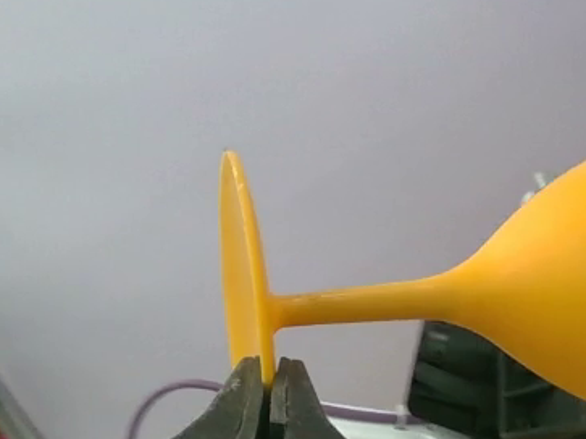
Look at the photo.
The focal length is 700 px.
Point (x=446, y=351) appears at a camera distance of 45.1 cm.
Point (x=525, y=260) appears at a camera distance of 16.1 cm.
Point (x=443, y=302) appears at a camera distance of 16.4 cm.
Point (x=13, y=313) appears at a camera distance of 89.0 cm.
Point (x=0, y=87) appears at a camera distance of 84.8 cm.
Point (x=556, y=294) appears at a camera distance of 15.6 cm.
